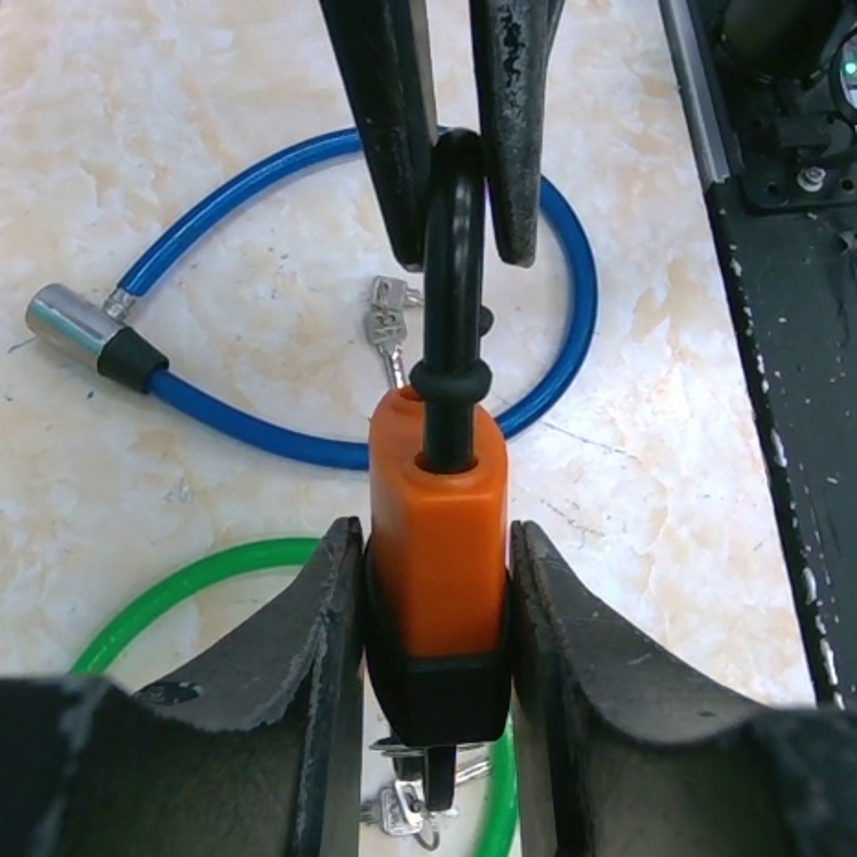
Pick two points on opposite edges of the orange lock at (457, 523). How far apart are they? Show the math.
Physical size ≈ 1.9 cm
Opposite edges: (372, 523), (506, 523)
Apparent size = 506 - 372 = 134 px
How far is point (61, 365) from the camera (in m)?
0.357
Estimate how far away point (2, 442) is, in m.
0.345
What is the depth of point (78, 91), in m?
0.398
